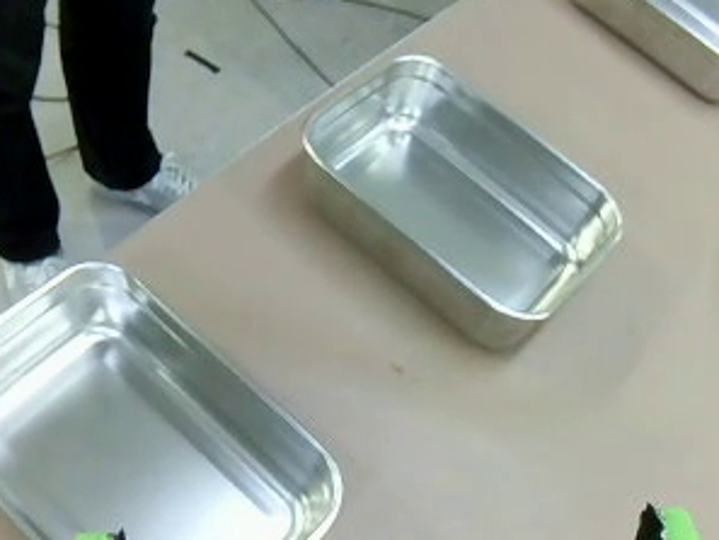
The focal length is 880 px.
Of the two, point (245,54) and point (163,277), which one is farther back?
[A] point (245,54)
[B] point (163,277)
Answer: A
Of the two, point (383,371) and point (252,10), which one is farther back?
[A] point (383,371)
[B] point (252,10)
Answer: B
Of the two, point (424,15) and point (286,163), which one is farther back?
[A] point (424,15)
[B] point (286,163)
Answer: A
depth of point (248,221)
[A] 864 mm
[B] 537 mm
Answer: B
